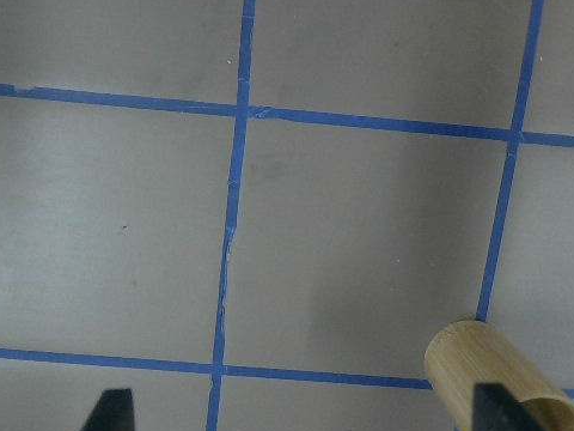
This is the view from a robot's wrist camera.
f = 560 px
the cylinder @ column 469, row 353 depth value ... 0.465 meters
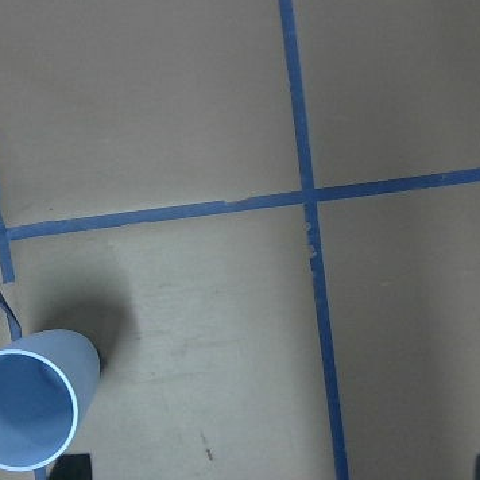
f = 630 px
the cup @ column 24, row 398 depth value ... 0.469 meters
